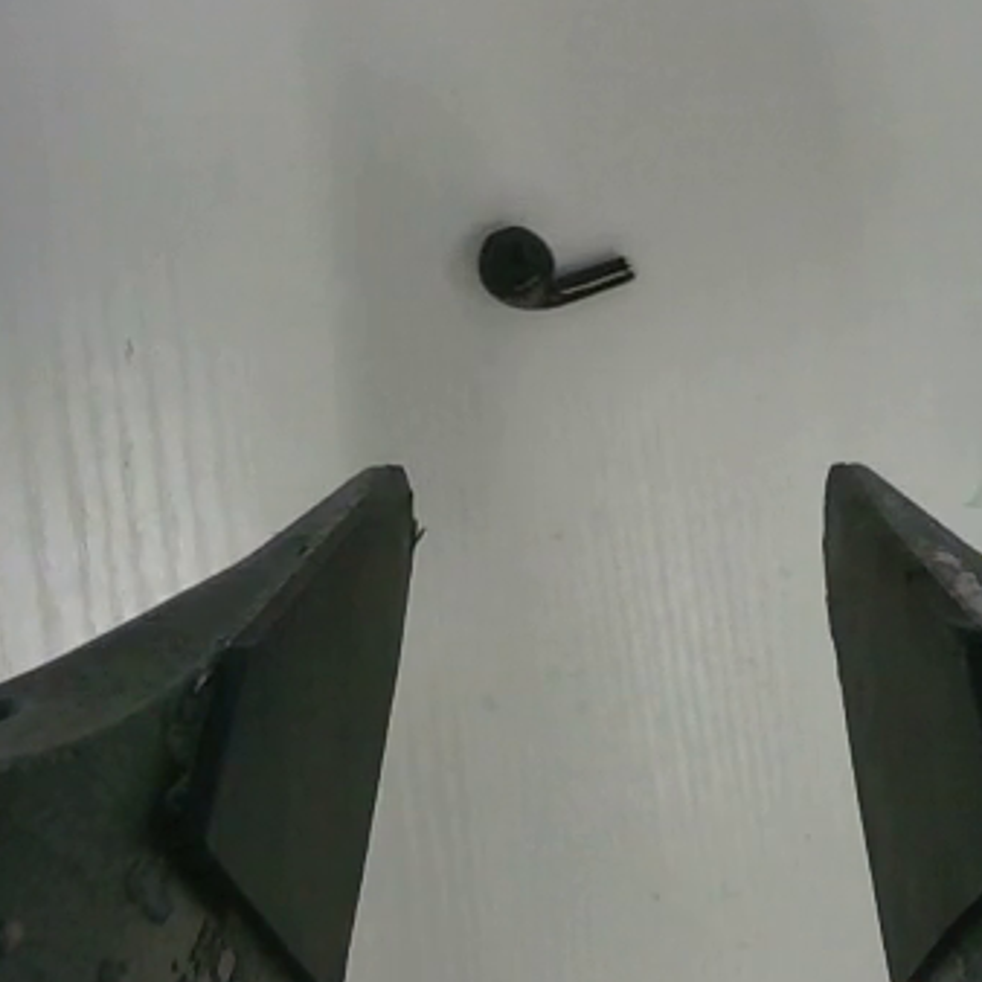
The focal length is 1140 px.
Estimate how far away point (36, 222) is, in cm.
21.7
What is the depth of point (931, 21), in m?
0.258
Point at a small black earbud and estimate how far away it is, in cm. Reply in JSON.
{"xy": [518, 274], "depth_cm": 23.4}
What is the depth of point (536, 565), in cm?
24.6
